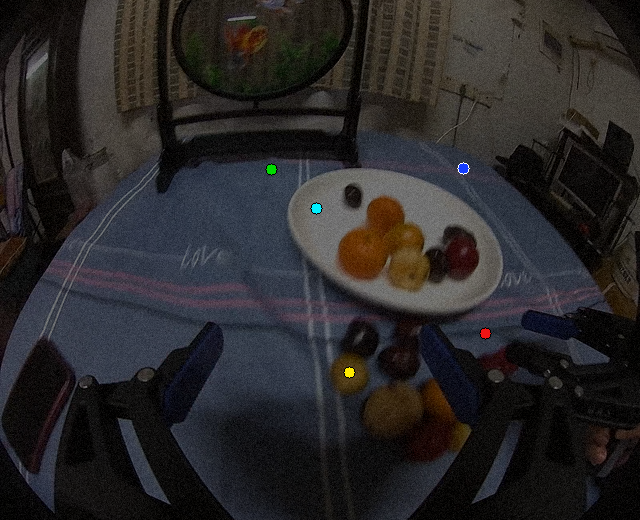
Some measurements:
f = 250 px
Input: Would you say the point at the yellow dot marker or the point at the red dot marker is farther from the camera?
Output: the point at the red dot marker
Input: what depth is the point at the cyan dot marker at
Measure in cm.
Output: about 29.5 cm
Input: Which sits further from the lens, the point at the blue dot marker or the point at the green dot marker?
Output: the point at the blue dot marker
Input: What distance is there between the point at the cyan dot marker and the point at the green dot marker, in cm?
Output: about 15.9 cm
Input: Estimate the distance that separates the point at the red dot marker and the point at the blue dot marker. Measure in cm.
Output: about 42.1 cm
